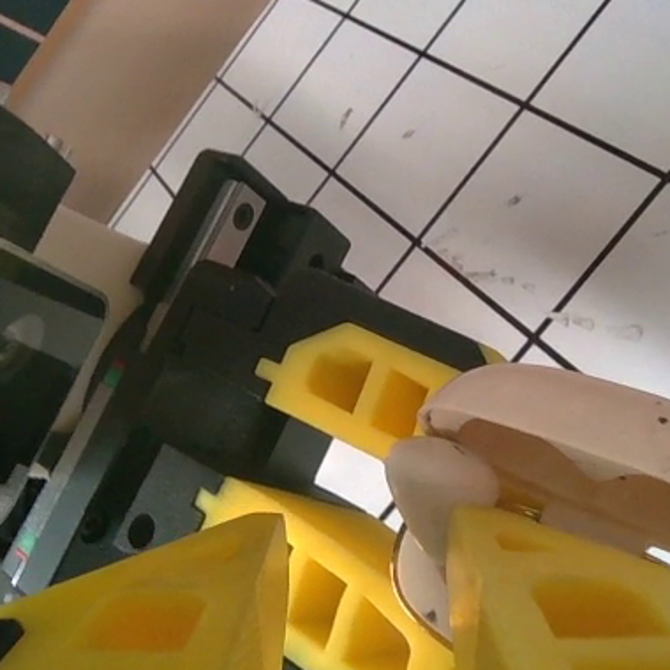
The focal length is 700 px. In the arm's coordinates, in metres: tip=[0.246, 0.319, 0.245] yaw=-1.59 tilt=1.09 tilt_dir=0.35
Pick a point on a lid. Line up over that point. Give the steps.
Lid: at (623, 466)
Where the gripper would land: (426, 558)
Error right in the picture ≈ 0.034 m
Error up in the picture ≈ 0.007 m
Picture right, in the arm's axes = (cos(yaw), sin(yaw)) = (cos(-1.59), sin(-1.59)) = (-0.019, -1.000)
Picture up, in the arm's axes = (-sin(yaw), cos(yaw)) = (1.000, -0.019)
Move = error right × picture right + error up × picture up = 0.034 × (-0.019, -1.000) + 0.007 × (1.000, -0.019) = (0.006, -0.034) m
New position = tip + move = (0.246, 0.319) + (0.006, -0.034) = (0.252, 0.285) m
Distance to move = √(0.006² + (-0.034)²) = 0.035 m
Lined up before moving (within 0.02 m)? 0.035 ≥ 0.02, so no
